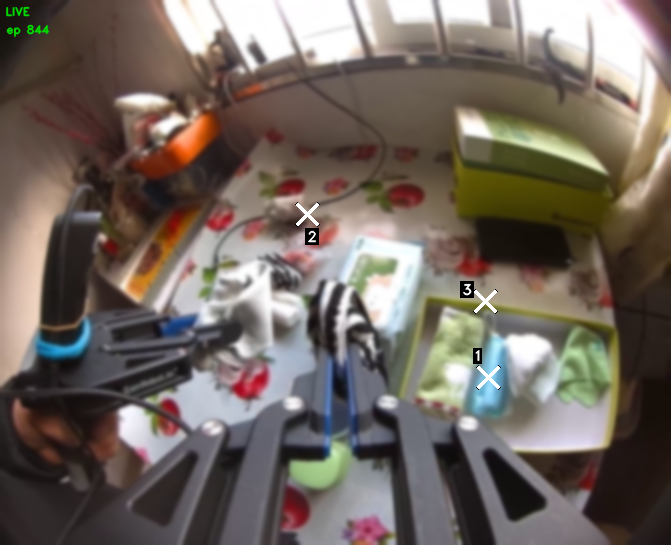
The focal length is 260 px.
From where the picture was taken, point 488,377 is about 211 millimetres away.
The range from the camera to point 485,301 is 290 millimetres.
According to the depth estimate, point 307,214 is 456 millimetres from the camera.
